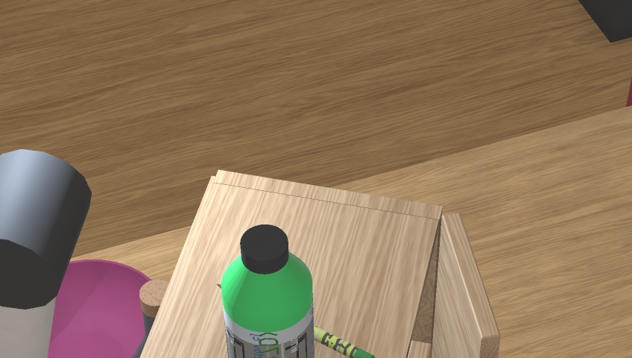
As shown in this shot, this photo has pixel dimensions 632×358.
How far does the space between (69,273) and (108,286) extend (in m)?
0.046

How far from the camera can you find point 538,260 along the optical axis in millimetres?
1670

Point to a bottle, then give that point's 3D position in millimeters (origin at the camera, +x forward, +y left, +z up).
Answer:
(267, 299), at (895, 30, -75)

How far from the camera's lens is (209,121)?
2.925 m

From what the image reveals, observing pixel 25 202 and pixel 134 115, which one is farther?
pixel 134 115

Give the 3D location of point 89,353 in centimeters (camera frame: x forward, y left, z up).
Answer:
(158.3, 25.1, -19.4)

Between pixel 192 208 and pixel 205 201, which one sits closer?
pixel 205 201

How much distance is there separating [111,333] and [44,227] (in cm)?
59.6

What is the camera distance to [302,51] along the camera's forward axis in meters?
3.070

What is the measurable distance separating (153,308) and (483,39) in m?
1.945

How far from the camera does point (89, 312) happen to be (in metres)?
1.613

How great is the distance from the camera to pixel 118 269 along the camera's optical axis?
62.95 inches

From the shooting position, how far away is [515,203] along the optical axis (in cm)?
173.2

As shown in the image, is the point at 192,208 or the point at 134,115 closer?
the point at 192,208

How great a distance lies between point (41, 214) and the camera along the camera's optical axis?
1027mm

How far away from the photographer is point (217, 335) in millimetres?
1005

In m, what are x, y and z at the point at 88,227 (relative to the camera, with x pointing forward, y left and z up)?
(2.732, 0.435, -0.092)

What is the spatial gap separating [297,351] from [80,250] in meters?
1.809
